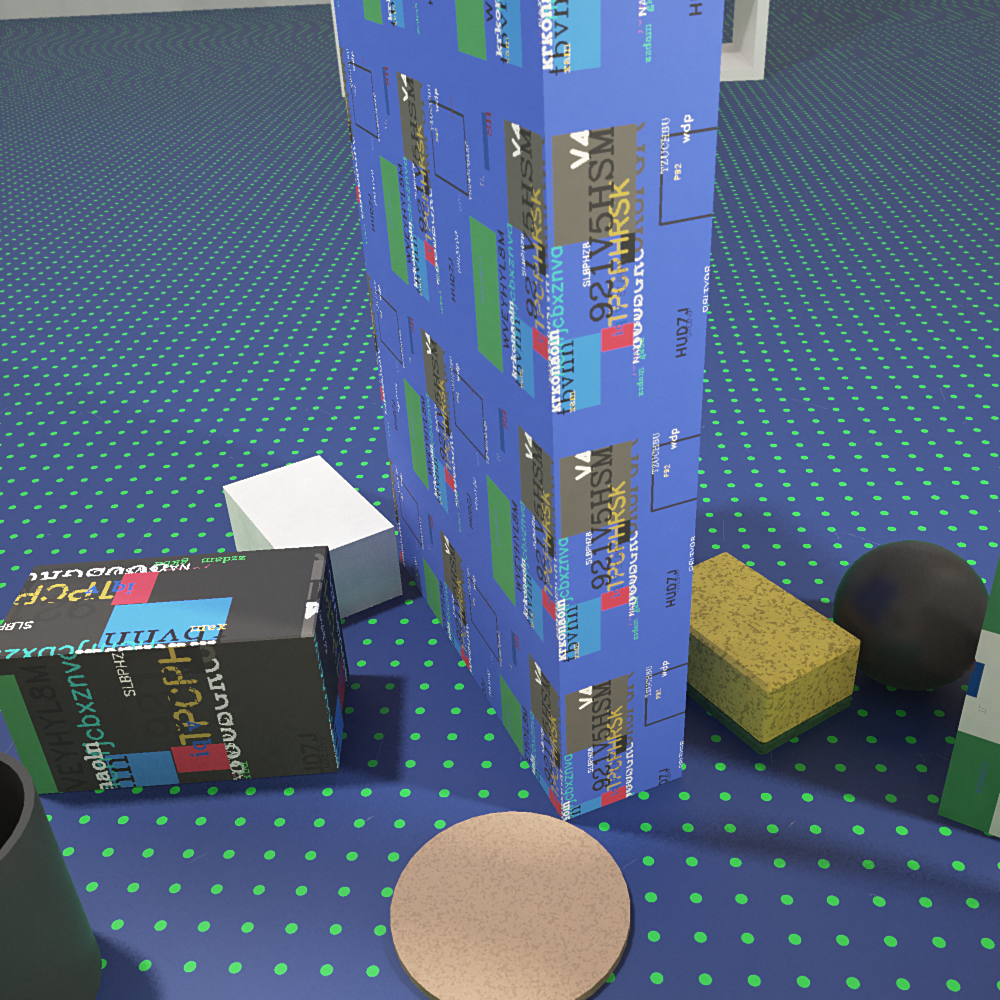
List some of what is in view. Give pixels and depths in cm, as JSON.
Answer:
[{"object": "ball", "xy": [912, 613], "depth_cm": 44.0}, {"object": "sponge", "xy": [764, 656], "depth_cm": 44.5}]

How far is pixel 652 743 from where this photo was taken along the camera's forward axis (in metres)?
0.42

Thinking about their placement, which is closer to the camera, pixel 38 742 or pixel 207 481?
pixel 38 742

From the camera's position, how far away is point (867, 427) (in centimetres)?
69.2

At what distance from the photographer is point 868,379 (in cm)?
75.3

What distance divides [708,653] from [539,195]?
0.23 metres

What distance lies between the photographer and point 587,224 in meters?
0.30

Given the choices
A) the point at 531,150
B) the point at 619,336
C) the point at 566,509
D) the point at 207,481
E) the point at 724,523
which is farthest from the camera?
the point at 207,481

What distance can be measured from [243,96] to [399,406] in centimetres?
152.7

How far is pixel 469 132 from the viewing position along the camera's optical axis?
0.33m

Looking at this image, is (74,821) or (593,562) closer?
(593,562)

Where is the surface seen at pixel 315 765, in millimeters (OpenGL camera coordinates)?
(-79, -113, -449)

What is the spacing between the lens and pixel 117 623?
426 millimetres

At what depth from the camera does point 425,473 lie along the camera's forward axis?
0.49 m

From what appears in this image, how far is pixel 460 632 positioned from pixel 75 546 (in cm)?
26.0

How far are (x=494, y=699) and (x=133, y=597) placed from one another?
0.16m

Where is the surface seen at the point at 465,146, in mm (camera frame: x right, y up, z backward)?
(-11, 114, -340)

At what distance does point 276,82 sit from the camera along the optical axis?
1928mm
